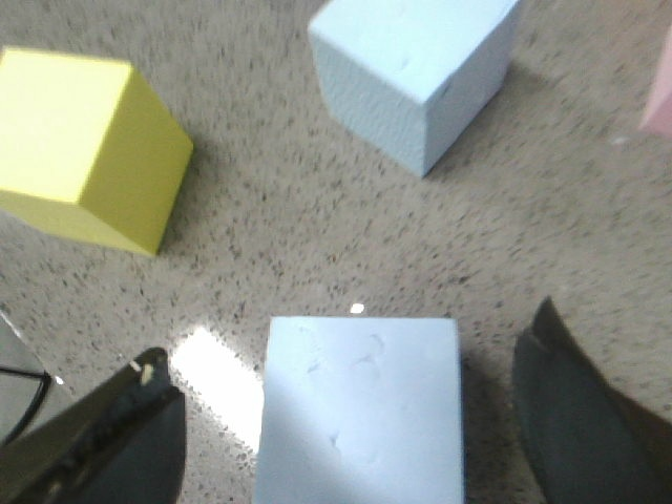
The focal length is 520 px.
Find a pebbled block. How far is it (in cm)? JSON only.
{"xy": [415, 68], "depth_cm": 18.8}
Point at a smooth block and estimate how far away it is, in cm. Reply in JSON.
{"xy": [362, 411], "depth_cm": 15.0}
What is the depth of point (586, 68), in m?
0.247
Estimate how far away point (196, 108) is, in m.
0.270
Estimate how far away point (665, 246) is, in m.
0.214
